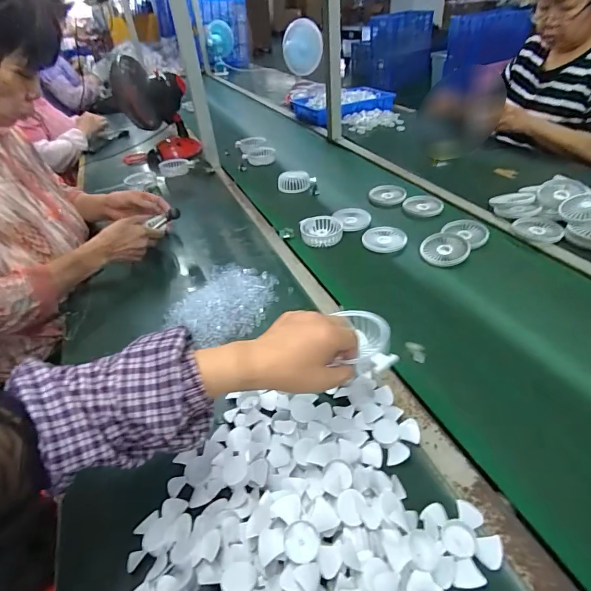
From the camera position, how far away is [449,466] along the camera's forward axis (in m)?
0.432

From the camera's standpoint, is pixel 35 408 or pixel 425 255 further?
pixel 425 255

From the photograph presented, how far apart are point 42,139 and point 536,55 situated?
179.0 cm

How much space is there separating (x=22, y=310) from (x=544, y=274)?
91.5 centimetres

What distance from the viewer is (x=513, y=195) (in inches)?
35.09

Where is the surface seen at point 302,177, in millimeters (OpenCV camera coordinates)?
(18, -333, 1094)

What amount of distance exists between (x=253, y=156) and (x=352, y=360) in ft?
3.589

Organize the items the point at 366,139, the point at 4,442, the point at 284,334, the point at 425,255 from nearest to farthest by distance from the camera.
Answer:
the point at 4,442
the point at 284,334
the point at 425,255
the point at 366,139

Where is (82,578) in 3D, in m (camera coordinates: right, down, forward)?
(-0.195, 0.259, 0.355)

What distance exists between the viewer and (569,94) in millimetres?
1151

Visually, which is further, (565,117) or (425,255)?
(565,117)

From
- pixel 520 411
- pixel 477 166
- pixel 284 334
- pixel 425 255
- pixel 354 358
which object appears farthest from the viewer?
pixel 477 166

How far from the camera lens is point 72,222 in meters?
0.827

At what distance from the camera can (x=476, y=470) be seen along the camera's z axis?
42.8 cm

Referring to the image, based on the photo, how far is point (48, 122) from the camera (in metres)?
1.548

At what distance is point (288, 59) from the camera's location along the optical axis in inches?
87.09

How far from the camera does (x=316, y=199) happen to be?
1.053 meters

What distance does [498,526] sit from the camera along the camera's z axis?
379 mm

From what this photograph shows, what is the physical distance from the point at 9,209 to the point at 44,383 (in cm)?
54.0

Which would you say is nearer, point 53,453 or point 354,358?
point 53,453

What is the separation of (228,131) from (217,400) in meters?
1.546

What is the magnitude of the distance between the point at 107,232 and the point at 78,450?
20.85 inches

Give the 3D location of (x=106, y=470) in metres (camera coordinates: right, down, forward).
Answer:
(-0.350, 0.323, 0.716)
